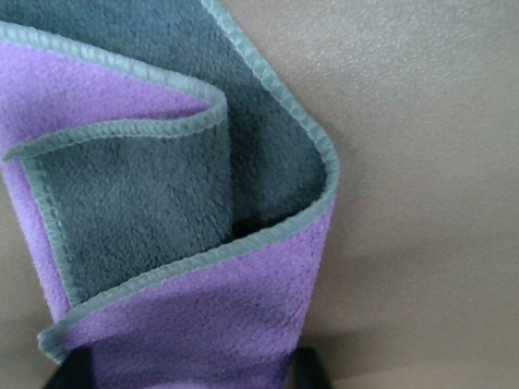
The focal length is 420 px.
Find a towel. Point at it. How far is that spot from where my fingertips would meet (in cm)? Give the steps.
Where the fingertips would meet: at (192, 359), depth ≈ 16.4 cm
Towel: at (170, 177), depth ≈ 13.1 cm
Forward = object depth − fingertip depth = 13.1 − 16.4 = -3.3 cm
Right of the fingertips ≈ -0.5 cm
Down from the fingertips ≈ -6.9 cm
Total distance = √(forward² + right² + down²) = √((-3.3)² + (-0.5)² + (-6.9)²) = 7.7 cm
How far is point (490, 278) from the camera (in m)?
0.140
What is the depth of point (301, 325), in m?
0.135
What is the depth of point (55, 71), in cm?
13.0
